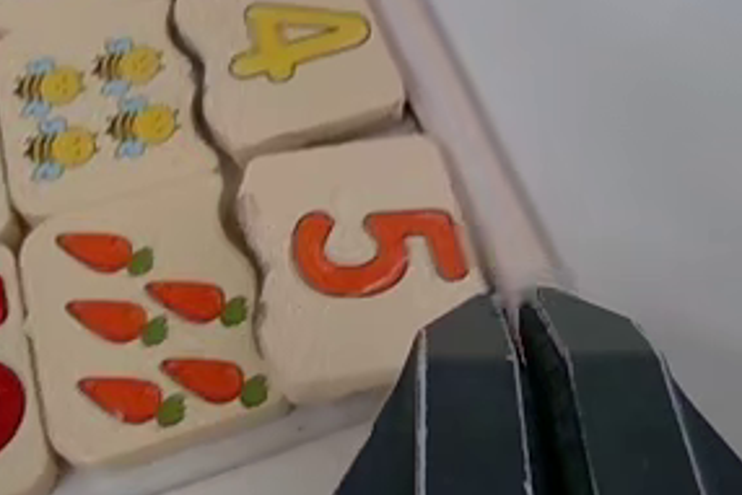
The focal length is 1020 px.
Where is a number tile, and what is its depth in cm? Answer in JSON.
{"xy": [138, 286], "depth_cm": 12.8}
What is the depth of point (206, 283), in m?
0.129
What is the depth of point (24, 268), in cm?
13.0
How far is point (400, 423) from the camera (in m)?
0.075
